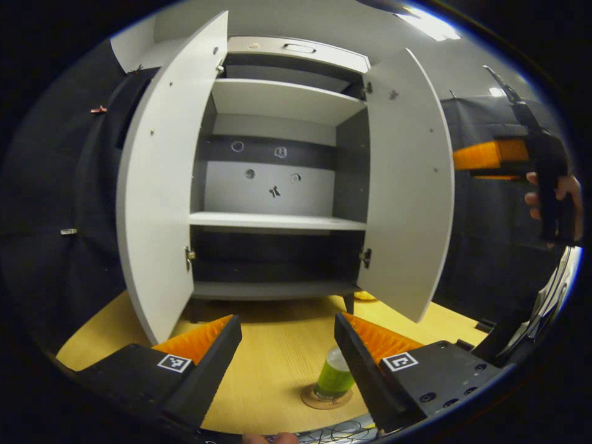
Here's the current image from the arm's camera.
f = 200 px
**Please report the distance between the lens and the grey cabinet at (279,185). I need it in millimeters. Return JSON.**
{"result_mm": 732}

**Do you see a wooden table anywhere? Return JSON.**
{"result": true}

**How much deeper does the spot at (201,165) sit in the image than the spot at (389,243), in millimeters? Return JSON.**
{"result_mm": 114}

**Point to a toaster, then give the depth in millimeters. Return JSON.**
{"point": null, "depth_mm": null}

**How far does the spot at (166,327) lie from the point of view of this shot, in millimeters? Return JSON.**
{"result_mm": 227}

